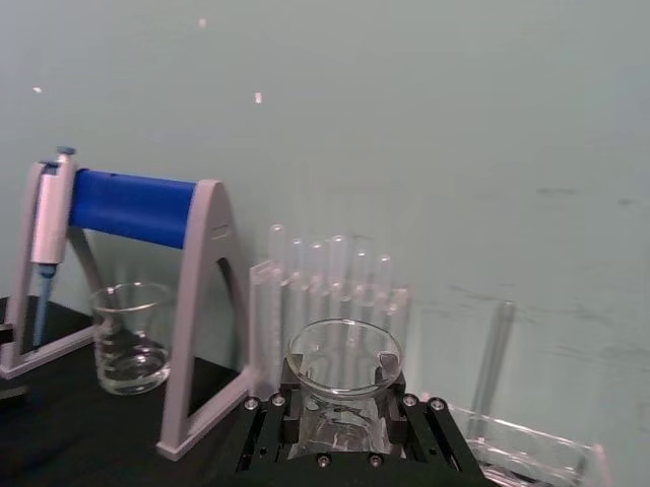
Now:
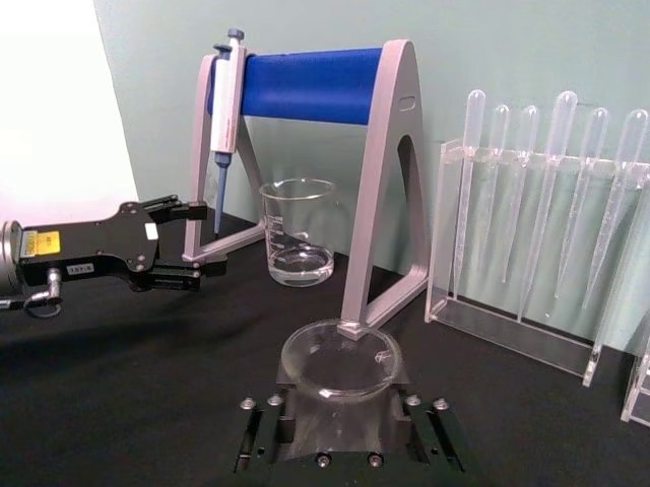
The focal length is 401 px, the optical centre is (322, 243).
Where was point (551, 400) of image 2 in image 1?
out of view
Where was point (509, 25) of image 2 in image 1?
[306, 170]
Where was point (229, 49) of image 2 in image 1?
[56, 165]
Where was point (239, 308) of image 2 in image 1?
[53, 429]
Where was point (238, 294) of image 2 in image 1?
[56, 411]
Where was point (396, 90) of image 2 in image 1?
[207, 223]
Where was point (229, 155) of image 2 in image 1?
[53, 266]
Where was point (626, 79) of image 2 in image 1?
[386, 222]
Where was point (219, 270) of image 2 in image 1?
[14, 403]
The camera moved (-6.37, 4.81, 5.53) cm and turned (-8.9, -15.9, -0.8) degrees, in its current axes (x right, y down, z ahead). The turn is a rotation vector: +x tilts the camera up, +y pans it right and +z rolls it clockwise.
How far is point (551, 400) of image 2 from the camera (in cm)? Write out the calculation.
Same point in image 1: out of view, so can't triangulate
Estimated depth ≈ 32.0 cm
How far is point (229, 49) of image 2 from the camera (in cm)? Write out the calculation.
Same point in image 1: (56, 165)
Lens distortion: small
Without the rotation = (56, 165) rotated by (8.9, 15.9, 0.8) degrees = (189, 109)
Parallax in y = 109 - 49 = 60 px
Pixels from centre = 109 - 243 = -134 px
Depth = (focal length * move down - pixels from centre * move ahead) / parallax = (401 * 4.81 - (-134) * 5.53) / 60 = (1928.81 - (-741.02)) / 60 = 2669.83 / 60 = 44.5 cm
